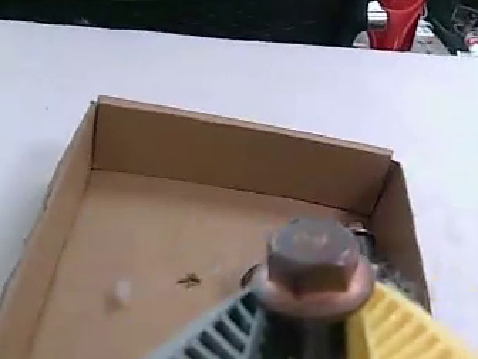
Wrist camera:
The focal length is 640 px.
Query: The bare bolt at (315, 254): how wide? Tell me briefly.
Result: Close to 16 mm.
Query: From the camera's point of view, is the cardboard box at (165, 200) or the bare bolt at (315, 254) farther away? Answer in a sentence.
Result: The cardboard box is more distant.
